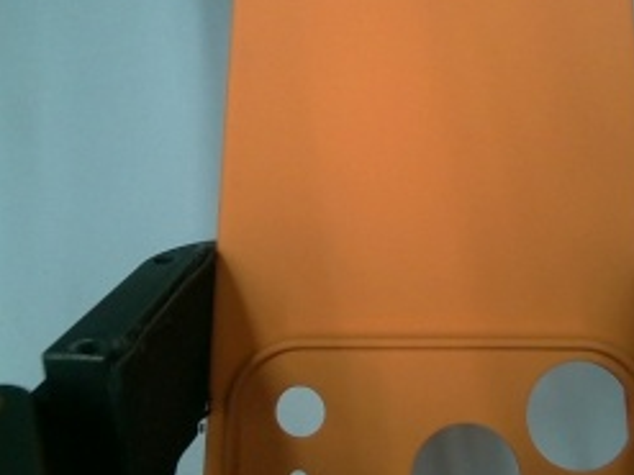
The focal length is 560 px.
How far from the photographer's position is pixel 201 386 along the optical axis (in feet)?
0.273

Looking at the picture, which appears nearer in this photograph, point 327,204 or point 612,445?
point 327,204

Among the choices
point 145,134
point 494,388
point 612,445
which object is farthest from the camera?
point 145,134

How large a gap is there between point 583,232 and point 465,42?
0.036m

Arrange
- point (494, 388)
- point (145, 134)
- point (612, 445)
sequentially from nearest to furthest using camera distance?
point (494, 388)
point (612, 445)
point (145, 134)

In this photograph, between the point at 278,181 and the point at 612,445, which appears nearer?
the point at 278,181

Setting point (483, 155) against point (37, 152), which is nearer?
point (483, 155)

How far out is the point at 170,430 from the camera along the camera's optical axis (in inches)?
2.95

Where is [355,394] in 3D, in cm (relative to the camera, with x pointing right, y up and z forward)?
(0.6, -2.2, 7.9)

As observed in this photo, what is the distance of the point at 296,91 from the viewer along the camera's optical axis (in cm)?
9.0

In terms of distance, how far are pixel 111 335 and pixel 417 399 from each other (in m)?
0.041

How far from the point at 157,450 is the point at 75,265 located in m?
0.111

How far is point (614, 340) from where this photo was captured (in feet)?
0.253

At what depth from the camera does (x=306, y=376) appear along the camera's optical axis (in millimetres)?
80

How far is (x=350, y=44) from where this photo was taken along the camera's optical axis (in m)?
0.091

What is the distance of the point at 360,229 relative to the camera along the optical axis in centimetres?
8.4

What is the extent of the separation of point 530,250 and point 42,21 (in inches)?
6.94

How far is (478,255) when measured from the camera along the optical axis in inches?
3.20

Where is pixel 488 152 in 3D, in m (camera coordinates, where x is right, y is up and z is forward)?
(0.027, 0.013, 0.085)

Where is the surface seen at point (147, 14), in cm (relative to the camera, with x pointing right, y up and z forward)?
(-5.4, 7.2, 18.5)

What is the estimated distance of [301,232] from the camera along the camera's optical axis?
3.35 inches

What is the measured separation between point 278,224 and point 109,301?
0.084 ft

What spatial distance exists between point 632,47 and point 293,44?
55 millimetres
